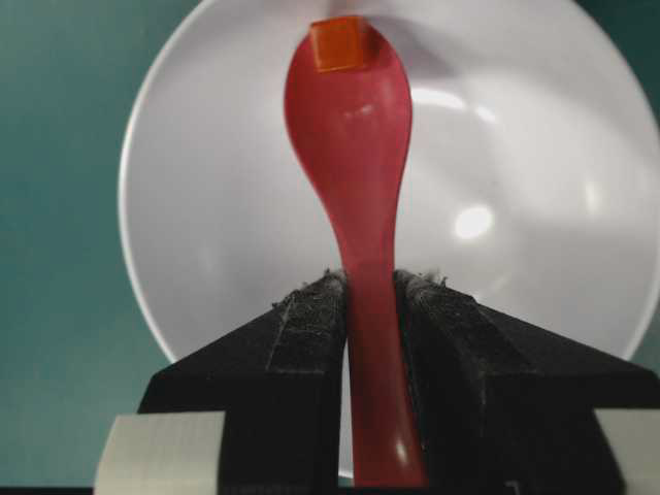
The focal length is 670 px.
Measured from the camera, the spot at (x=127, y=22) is 25 centimeters away.
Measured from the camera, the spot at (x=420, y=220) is 24 centimeters away.
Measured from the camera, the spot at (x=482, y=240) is 23 centimeters away.
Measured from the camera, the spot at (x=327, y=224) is 25 centimeters away.
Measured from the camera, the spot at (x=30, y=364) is 31 centimeters away.
